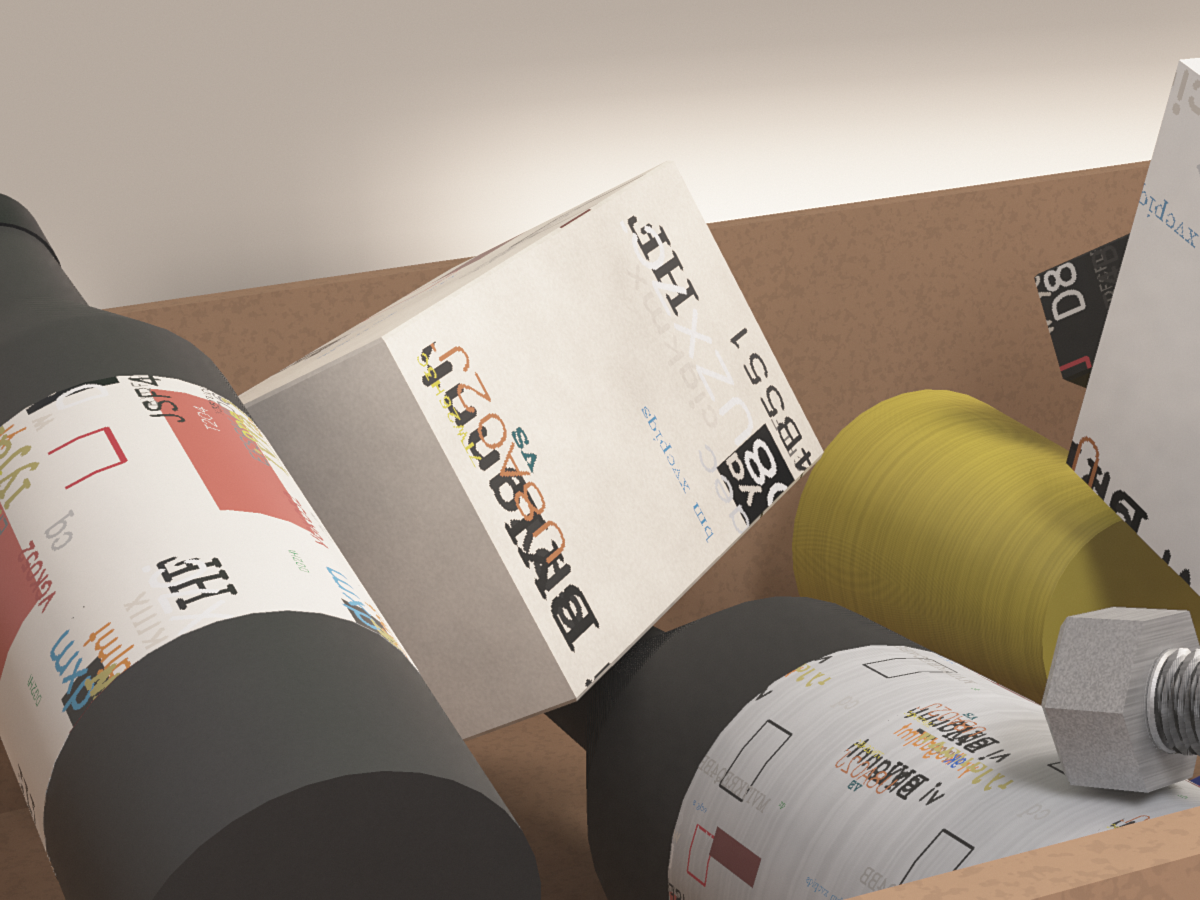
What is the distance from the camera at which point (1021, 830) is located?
0.365m

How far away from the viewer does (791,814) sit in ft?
1.327

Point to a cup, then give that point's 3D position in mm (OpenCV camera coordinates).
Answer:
[969,537], at (85, 20, 575)

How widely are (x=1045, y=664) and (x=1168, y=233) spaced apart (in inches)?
4.21

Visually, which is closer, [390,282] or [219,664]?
[219,664]

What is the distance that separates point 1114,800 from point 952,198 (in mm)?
334

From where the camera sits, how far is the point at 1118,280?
51.3cm

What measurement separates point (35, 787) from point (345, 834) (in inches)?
2.25

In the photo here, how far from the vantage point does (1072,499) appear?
1.852ft

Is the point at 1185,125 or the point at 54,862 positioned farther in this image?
the point at 1185,125

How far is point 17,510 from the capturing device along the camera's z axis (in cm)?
38.7

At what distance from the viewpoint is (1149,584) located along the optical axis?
0.558 metres

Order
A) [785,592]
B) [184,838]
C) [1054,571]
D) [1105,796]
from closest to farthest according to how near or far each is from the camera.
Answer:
[184,838]
[1105,796]
[1054,571]
[785,592]

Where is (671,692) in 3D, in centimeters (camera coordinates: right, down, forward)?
(1.3, 4.4, 45.3)

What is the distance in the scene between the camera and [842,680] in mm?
427

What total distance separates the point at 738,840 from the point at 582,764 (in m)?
0.193

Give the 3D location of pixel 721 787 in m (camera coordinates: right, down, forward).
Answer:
(0.021, 0.058, 0.424)

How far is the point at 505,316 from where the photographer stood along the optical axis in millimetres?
473
